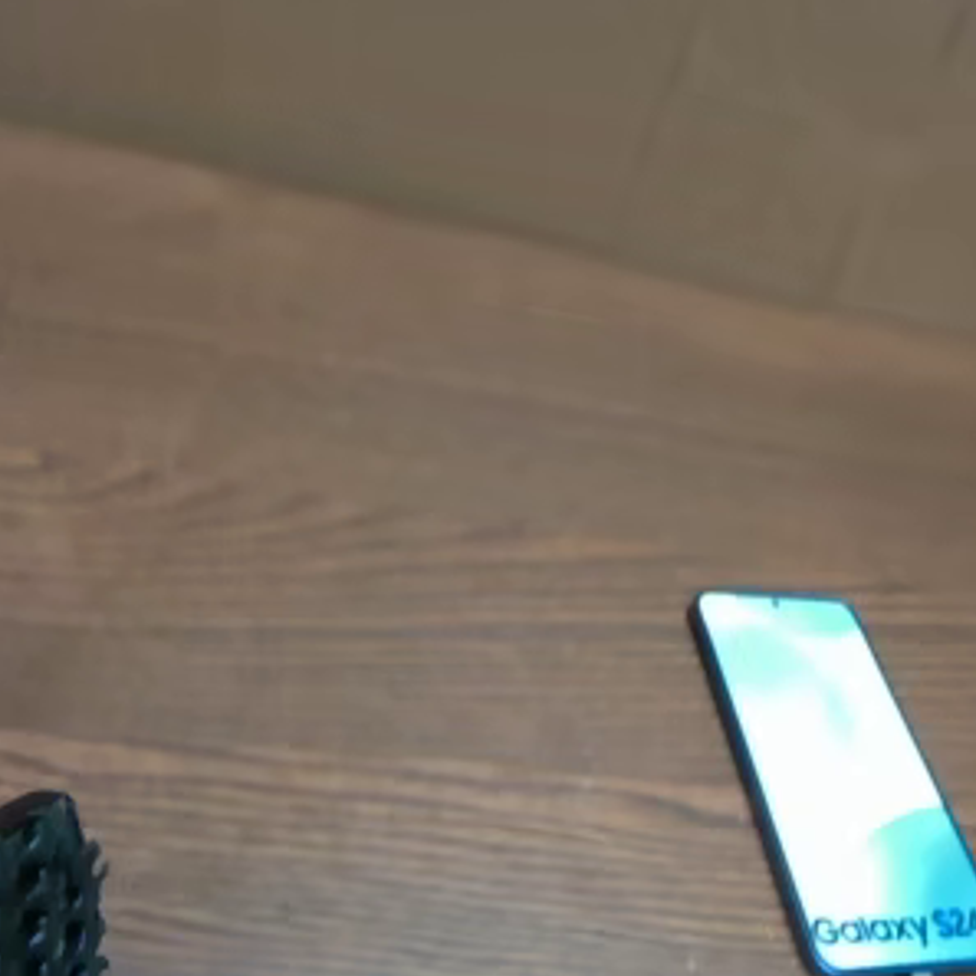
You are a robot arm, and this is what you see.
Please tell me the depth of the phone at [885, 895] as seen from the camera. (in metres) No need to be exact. 0.35
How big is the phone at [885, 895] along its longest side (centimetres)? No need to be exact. 16
